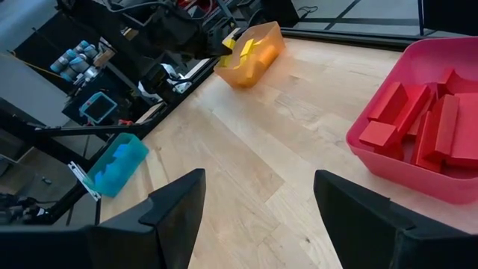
Q: With x increasing rightward, is the step dx from the image centre to the red tray at 432,55 positive? Return JSON.
A: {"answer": "yes"}
Q: Turning the camera which way, left or right, would fail to move the red tray at 432,55 toward the centre of the frame? Return JSON.
A: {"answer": "left"}
Q: Is the horizontal gap from the block at 393,98 to the right edge bigger than half the image width? Return JSON.
A: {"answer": "no"}
